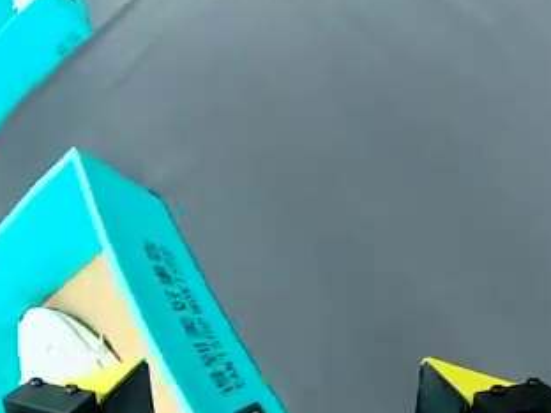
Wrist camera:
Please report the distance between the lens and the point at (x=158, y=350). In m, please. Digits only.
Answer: 0.202
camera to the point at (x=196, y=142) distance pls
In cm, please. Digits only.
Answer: 41.1
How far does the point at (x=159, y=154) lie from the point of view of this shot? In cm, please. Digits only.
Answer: 42.1
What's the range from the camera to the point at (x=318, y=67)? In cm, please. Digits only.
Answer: 40.0
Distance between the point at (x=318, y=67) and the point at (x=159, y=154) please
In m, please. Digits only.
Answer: 0.208
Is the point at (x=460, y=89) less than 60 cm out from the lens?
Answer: yes
